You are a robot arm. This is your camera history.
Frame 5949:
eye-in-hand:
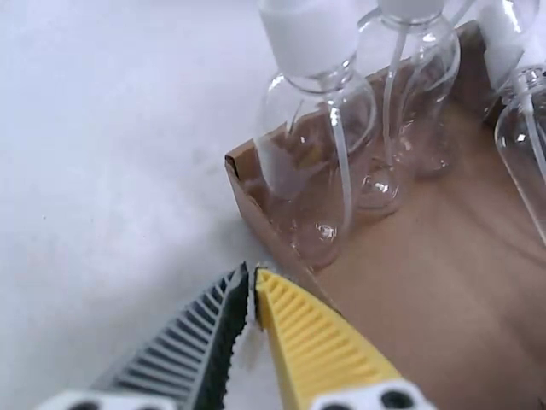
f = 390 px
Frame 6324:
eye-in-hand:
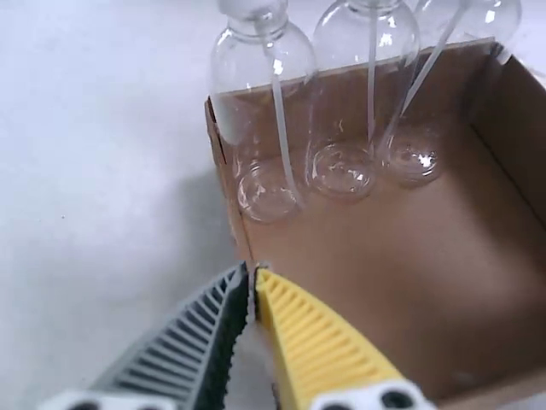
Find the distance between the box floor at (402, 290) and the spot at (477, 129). 0.098m.
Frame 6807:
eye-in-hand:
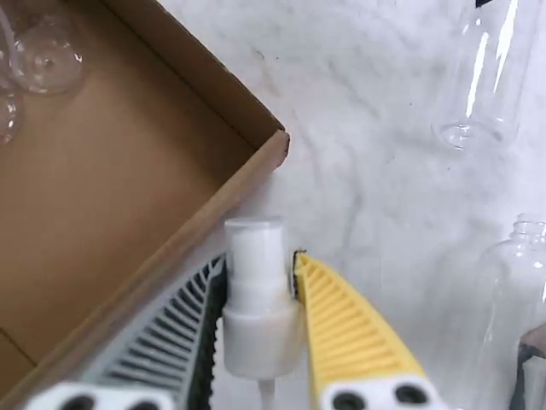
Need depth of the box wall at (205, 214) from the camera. 0.147m.
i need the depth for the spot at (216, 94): 0.179m.
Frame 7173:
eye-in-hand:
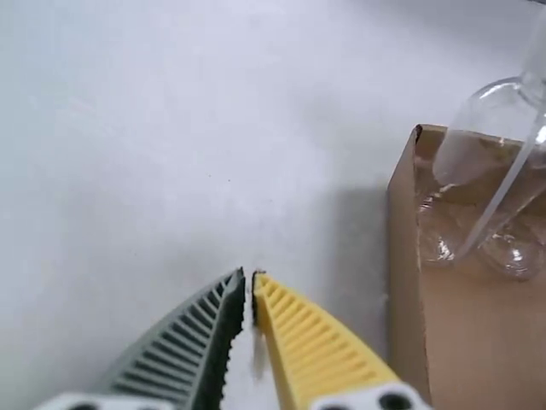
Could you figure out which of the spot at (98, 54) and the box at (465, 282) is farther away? The spot at (98, 54).
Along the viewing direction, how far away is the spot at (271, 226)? 0.186m.
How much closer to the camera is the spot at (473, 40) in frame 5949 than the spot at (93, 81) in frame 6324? 0.038m.
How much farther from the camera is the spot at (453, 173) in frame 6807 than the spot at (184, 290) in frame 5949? 0.042m.
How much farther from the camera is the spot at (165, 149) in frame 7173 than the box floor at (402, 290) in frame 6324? 0.030m.
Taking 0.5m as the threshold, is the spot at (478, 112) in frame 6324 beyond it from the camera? No.
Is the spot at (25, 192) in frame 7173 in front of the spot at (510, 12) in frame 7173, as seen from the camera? Yes.
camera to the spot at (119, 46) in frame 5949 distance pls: 0.230m.
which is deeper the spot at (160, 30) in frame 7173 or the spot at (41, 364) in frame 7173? The spot at (160, 30) in frame 7173.
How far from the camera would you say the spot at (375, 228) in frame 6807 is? 0.202m.
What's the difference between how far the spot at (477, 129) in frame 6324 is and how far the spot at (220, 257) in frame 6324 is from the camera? 0.027m.
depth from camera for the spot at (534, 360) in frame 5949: 0.158m.
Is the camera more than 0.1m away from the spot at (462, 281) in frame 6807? Yes.
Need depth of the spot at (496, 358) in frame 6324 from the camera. 0.158m.
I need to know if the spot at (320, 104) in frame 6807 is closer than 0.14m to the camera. No.
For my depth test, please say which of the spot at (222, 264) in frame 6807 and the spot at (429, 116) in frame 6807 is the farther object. The spot at (429, 116) in frame 6807.
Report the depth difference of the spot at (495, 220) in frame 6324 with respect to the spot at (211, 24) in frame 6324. -0.059m.
